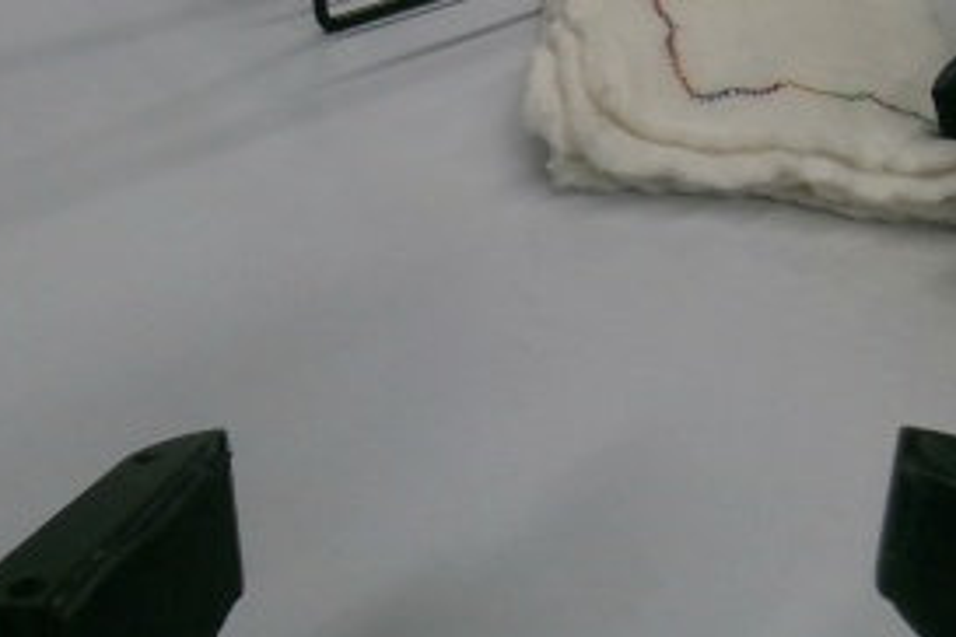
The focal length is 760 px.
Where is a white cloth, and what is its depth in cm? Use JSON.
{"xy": [737, 96], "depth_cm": 22.0}
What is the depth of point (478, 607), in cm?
14.1
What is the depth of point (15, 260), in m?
0.18
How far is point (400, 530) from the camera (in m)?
0.15
